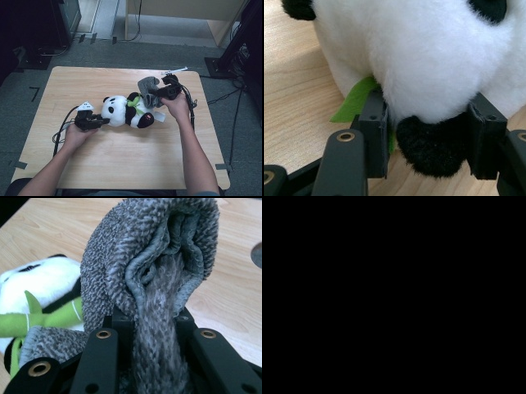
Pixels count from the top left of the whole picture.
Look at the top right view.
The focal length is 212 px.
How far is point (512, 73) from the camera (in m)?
0.088
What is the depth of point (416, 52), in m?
0.083
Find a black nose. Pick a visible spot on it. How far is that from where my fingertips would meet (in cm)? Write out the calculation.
Where the fingertips would meet: pixel (420, 104), depth ≈ 11.2 cm
Black nose: pixel (430, 149), depth ≈ 8.0 cm
Ahead = object depth - fingertip depth = 8.0 - 11.2 = -3.2 cm
Right of the fingertips ≈ 0.1 cm
Down from the fingertips ≈ 1.7 cm
Straight-line distance = √(ahead² + right² + down²) = √((-3.2)² + 0.1² + 1.7²) = 3.6 cm
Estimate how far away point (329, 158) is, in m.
0.060
